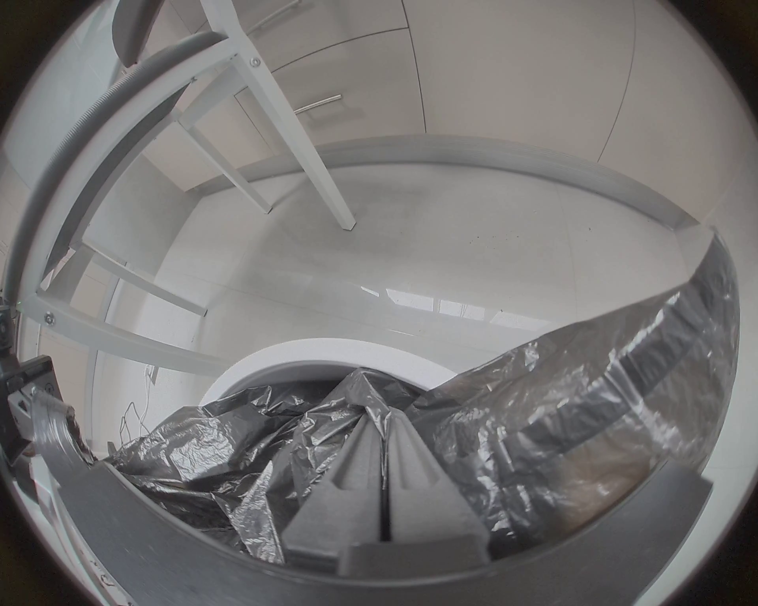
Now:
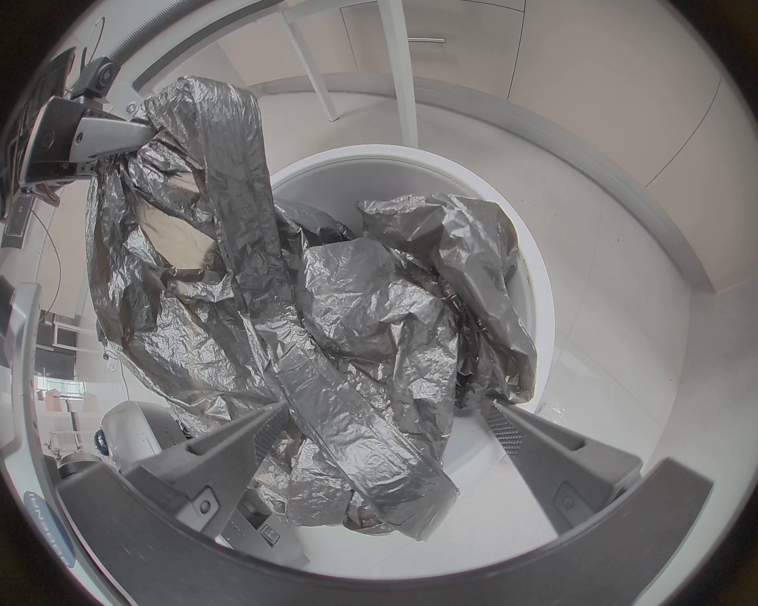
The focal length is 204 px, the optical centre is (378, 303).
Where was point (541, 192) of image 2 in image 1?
[495, 216]
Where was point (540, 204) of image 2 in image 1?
[498, 231]
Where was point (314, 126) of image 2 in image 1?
[252, 223]
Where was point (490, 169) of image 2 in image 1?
[435, 214]
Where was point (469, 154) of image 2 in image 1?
[408, 206]
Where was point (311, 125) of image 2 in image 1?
[249, 222]
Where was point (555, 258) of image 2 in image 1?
[534, 286]
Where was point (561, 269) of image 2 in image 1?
[546, 295]
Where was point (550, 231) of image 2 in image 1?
[520, 257]
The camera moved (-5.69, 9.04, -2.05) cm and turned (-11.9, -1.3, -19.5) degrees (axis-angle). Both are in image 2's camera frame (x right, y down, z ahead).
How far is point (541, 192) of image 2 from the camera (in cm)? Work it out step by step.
In image 1: (495, 216)
Lens distortion: too large to triangulate
Depth by eye: about 35.0 cm
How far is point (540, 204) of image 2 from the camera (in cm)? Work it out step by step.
In image 1: (498, 231)
Lens distortion: too large to triangulate
Depth by eye: about 34.5 cm
